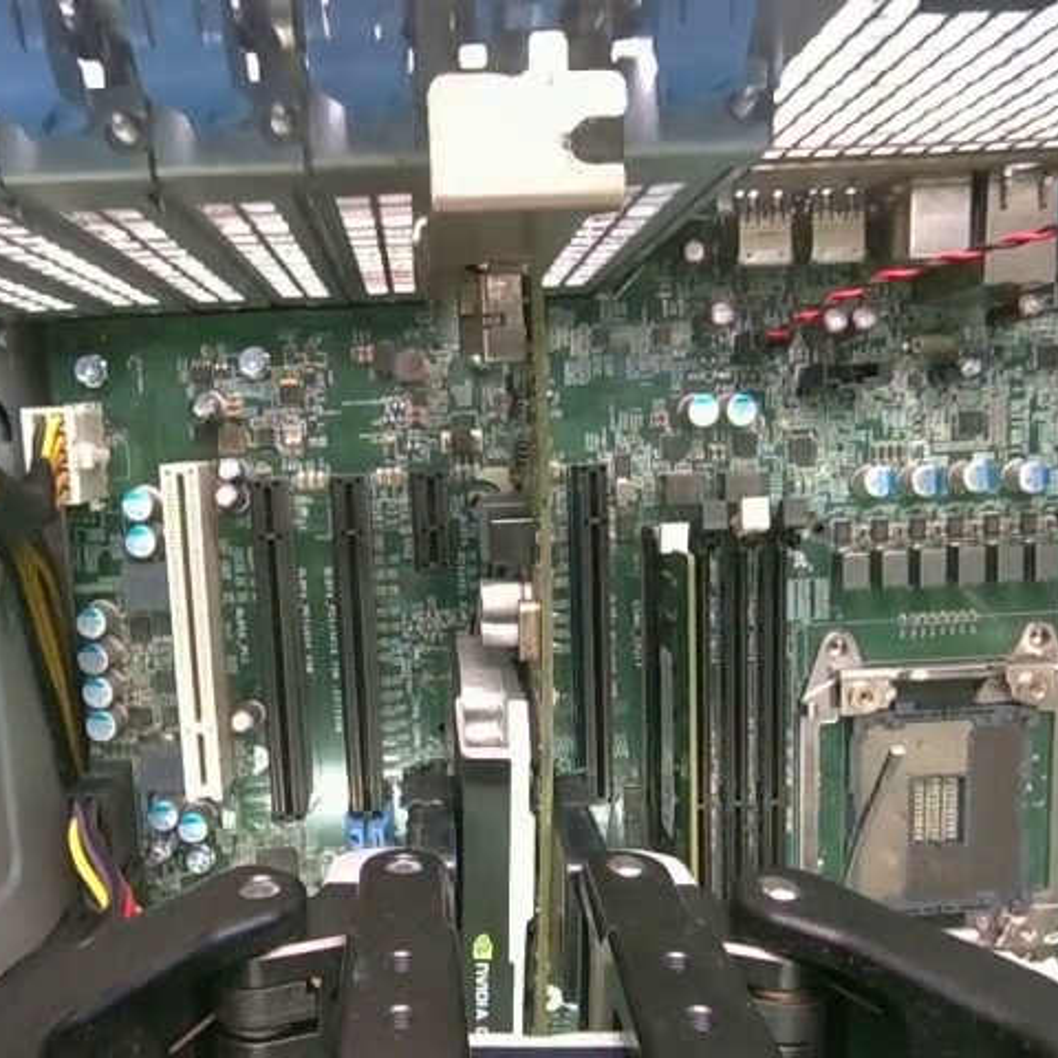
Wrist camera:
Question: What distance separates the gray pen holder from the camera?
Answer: I can't find the gray pen holder in this picture.

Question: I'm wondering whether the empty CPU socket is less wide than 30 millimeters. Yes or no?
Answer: No.

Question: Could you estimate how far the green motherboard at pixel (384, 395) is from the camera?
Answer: 226 millimeters.

